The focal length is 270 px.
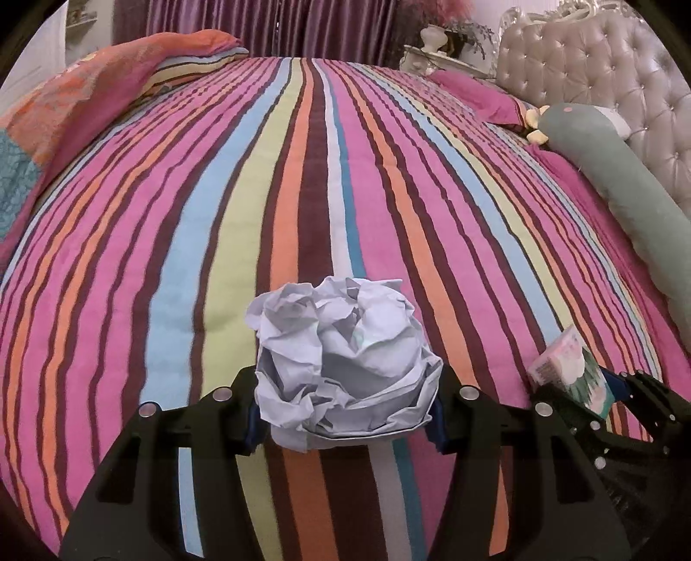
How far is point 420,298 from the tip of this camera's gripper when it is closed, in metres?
0.066

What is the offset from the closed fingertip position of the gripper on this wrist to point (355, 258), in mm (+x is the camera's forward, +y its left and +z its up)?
(48, -7, 50)

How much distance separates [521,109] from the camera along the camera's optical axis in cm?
55.0

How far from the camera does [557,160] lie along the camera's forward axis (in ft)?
1.417

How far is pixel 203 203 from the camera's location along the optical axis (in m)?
0.187

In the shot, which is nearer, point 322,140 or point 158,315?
point 158,315

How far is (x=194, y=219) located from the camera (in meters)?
0.176

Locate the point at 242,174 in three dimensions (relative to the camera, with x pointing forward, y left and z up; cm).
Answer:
(21.4, 9.3, 9.6)

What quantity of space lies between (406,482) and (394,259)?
14.2cm

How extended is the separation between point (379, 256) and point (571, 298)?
0.218m

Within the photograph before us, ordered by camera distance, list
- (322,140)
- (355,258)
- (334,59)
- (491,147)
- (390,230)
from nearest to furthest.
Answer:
(355,258), (390,230), (322,140), (491,147), (334,59)

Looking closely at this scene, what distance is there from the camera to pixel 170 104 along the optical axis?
0.343 m

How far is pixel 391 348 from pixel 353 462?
0.069 metres

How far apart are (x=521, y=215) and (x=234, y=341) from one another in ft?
1.078

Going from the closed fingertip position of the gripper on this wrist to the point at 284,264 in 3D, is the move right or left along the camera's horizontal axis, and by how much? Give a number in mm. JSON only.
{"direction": "left", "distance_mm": 38}

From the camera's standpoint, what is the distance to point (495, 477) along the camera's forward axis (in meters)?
0.042

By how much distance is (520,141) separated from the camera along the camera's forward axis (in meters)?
0.534

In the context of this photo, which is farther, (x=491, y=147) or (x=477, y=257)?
(x=491, y=147)

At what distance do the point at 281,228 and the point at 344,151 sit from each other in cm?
14.1

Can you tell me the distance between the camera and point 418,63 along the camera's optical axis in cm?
117.3

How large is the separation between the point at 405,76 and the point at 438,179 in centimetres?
91.4

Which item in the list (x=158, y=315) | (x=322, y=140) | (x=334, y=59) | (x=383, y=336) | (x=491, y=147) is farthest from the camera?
(x=334, y=59)

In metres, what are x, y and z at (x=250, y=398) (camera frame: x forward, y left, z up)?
(0.077, 0.031, -0.039)

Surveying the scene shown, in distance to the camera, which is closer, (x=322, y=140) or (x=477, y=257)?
(x=477, y=257)

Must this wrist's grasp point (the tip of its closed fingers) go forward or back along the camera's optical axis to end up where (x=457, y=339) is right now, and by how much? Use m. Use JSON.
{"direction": "forward", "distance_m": 0.024}

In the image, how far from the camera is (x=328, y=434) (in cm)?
7.3

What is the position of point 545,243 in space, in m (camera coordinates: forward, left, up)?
(0.248, -0.239, 0.044)
